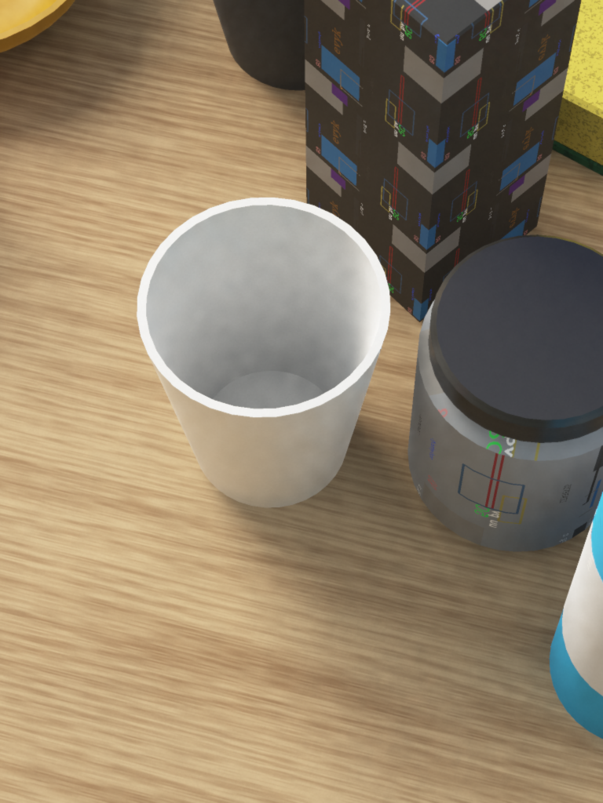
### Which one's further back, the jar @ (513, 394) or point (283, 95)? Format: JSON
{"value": "point (283, 95)"}

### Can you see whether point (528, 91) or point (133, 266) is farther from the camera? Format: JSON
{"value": "point (133, 266)"}

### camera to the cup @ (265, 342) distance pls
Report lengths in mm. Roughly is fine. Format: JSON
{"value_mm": 702}

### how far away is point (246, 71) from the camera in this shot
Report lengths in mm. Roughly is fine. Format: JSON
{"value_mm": 787}

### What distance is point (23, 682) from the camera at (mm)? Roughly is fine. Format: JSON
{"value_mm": 666}

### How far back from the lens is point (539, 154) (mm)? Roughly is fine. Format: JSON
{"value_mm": 696}

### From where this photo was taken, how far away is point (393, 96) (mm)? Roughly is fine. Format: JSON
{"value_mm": 624}

